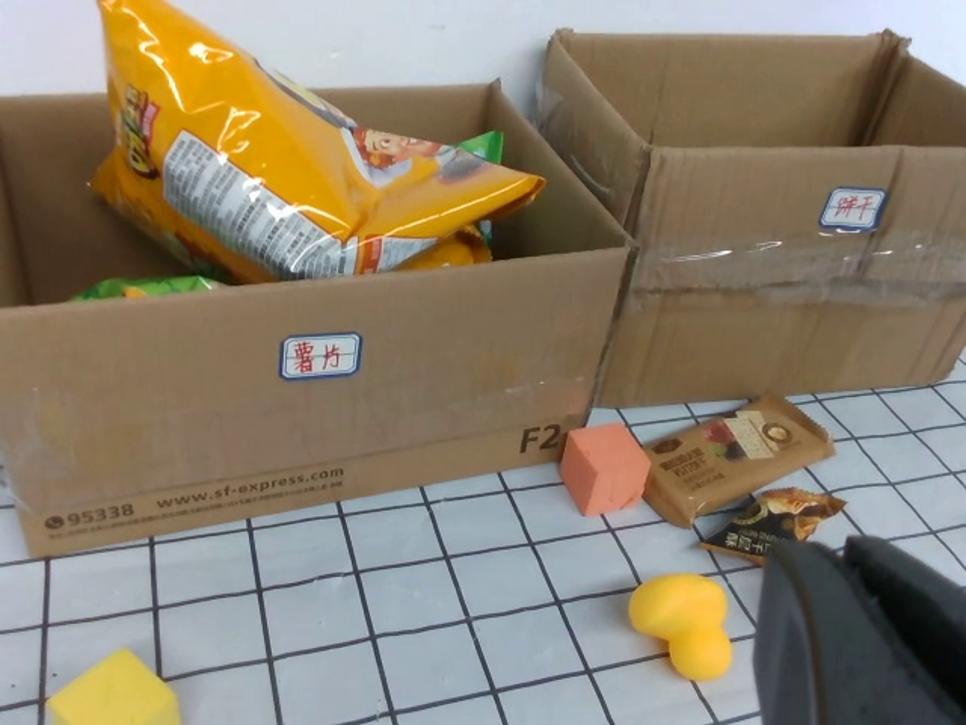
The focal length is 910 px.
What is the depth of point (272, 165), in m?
0.383
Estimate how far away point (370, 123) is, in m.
0.598
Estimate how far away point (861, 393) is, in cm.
64.2
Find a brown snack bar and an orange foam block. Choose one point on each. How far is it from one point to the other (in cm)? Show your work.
Brown snack bar: pixel (719, 461), depth ≈ 54.9 cm
Orange foam block: pixel (606, 467), depth ≈ 50.8 cm
Gap in the image plane ≈ 7.3 cm
Depth gap = 54.9 - 50.8 = 4.1 cm
Total distance = sqrt(gap in the image plane^2 + depth gap^2) = sqrt(7.3^2 + 4.1^2) = 8.4 cm
